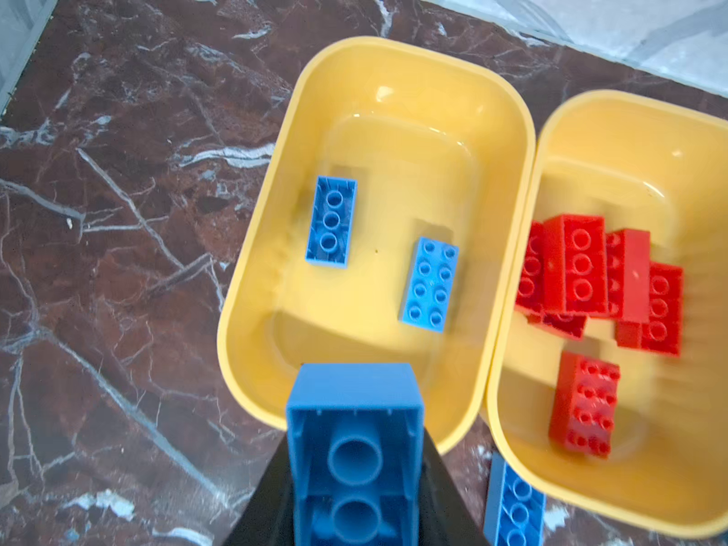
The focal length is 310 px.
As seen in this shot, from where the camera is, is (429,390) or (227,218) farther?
(227,218)

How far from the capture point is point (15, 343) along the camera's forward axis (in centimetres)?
24.4

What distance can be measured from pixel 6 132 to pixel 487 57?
17.24 inches

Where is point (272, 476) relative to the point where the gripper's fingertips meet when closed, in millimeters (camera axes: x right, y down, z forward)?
(-19, -5, -22)

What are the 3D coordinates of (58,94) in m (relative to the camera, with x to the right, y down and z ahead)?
(-0.277, -0.151, 0.270)

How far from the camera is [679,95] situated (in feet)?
0.926

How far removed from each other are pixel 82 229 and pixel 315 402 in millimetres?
303

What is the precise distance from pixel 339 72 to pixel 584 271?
0.215 meters

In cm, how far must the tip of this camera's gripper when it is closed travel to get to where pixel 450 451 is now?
18.3

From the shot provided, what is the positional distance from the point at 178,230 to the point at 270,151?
10.1 centimetres

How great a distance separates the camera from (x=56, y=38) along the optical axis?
0.277 meters

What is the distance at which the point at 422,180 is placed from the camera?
26.2cm

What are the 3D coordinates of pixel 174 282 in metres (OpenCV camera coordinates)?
(-0.159, 0.008, 0.253)

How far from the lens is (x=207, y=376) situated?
0.803 ft

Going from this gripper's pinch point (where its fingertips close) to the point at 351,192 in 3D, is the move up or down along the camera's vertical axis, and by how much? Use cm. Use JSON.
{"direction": "up", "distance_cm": 11.1}

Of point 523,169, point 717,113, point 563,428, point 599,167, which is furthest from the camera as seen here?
point 717,113

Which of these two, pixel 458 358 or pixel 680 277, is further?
pixel 680 277

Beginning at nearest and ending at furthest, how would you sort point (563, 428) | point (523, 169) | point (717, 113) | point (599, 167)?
point (523, 169) < point (563, 428) < point (599, 167) < point (717, 113)

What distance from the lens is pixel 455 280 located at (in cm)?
24.6

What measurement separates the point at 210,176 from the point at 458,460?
0.983 feet

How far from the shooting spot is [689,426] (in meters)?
0.216

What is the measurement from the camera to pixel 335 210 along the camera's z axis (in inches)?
9.37

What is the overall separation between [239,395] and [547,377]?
22.9 centimetres

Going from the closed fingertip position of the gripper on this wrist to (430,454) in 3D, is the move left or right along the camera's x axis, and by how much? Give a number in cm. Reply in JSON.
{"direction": "right", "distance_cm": 2.0}

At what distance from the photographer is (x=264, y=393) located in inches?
7.65

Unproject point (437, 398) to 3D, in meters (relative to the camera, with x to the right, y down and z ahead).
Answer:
(0.052, 0.083, 0.220)

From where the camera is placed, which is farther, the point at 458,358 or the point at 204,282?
the point at 204,282
